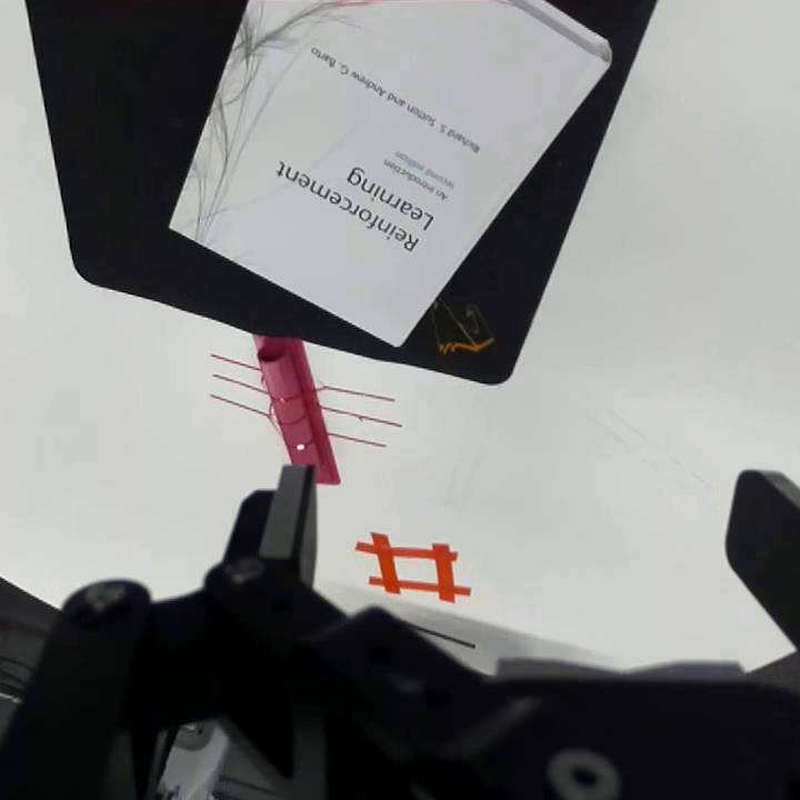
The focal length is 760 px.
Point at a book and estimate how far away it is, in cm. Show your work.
Location: (395, 103)
Opposite edges: (230, 50), (509, 195)
Size in pixels = sqrt((509 - 230)^2 + (195 - 50)^2) = 314 px
Real size ≈ 18.5 cm
Depth = focal length * real size / size in pixels = 760 * 18.5 / 314 = 44.8 cm
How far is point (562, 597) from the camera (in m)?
0.84
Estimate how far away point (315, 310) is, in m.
0.61
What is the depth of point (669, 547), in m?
0.74
